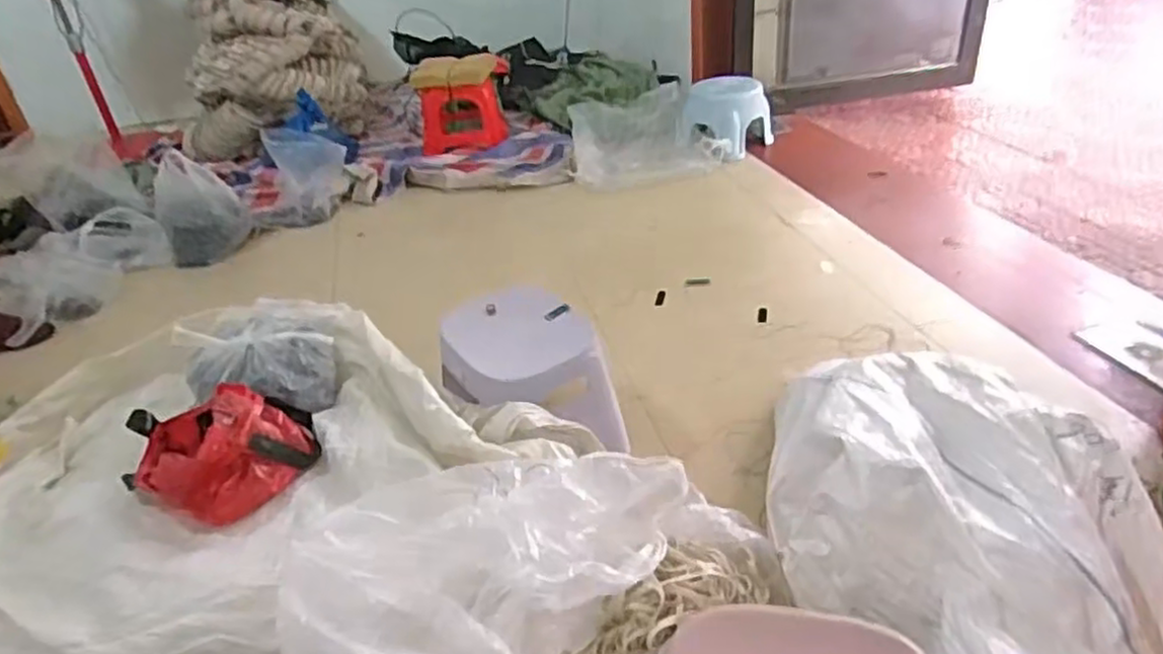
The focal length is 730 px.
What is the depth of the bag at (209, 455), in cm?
104.3
